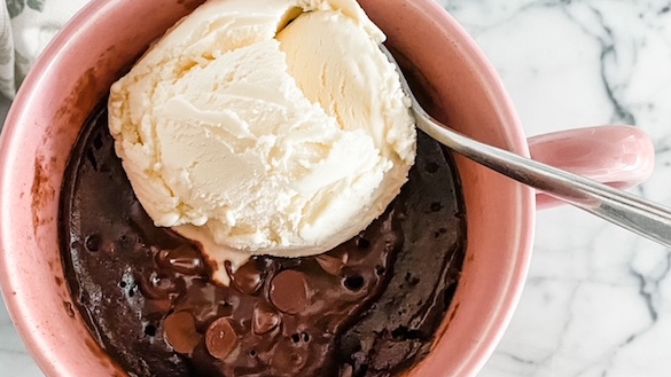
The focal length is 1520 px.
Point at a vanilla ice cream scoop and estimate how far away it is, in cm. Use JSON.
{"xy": [266, 122], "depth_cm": 30.8}
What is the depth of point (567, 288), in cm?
37.0
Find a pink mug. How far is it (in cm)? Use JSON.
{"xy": [453, 102], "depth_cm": 31.4}
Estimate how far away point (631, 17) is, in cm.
36.9
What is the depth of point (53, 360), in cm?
30.6
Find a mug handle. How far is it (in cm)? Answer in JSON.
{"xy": [595, 156], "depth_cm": 29.3}
